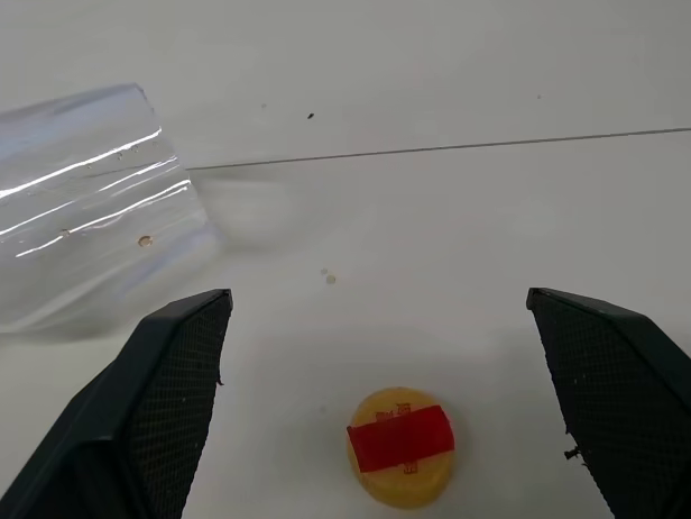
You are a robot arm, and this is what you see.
1. From where the camera sits, does the spot at pixel 285,218 lie nearer than the cap at pixel 399,444? Write 1 for yes and 0 for no.
0
2. Estimate, in the real 3D scene, the distance from the spot at pixel 668,373 to the cap at pixel 399,444. Give it in mm. No need to be exact. Digits only.
63
3. I need to know which is nearer the camera, the spot at pixel 620,348 or the spot at pixel 356,438.
spot at pixel 620,348
4. What depth would a depth sensor at the camera report for the spot at pixel 319,180, in mm? No need to be exact. Digits only.
187
5. please estimate depth for the spot at pixel 668,373
Give it in mm. No need to be exact. Digits only.
64
